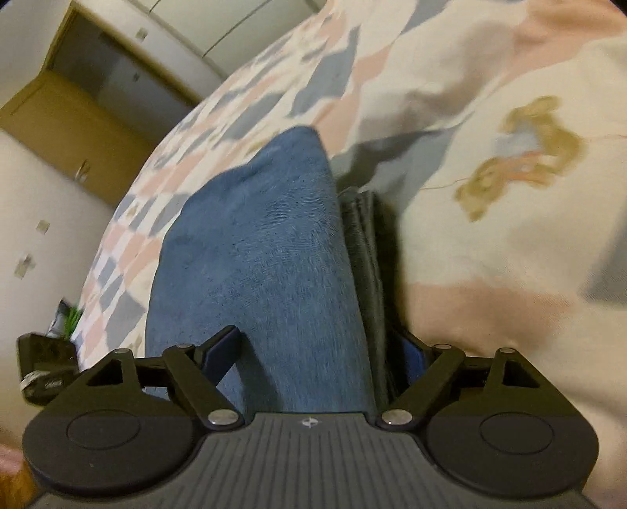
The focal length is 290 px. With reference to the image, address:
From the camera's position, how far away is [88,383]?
58 millimetres

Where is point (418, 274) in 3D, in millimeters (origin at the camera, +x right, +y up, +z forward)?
(54, -8, 131)

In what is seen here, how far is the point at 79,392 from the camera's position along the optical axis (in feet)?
0.165

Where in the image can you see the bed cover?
(489,98)

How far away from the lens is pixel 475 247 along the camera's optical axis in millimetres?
106

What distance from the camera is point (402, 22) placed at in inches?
7.22

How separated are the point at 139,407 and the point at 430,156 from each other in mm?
190

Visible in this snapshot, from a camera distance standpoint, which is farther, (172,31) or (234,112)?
(172,31)

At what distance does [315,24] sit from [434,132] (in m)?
0.788

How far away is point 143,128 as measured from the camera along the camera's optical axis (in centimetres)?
230.2

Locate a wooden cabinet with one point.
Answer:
(70, 121)

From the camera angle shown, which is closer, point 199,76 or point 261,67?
point 261,67

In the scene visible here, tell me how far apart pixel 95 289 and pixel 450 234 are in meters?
1.022

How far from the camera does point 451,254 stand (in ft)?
0.388

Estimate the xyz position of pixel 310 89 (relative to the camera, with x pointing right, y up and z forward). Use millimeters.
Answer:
(7, 245, 370)

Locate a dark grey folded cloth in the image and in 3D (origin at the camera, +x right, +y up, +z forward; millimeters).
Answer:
(366, 250), at (32, 3, 149)

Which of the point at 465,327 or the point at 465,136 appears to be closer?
the point at 465,327

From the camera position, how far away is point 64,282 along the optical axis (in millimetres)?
1554

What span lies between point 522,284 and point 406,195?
100mm

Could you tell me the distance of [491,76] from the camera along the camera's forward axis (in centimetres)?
11.5
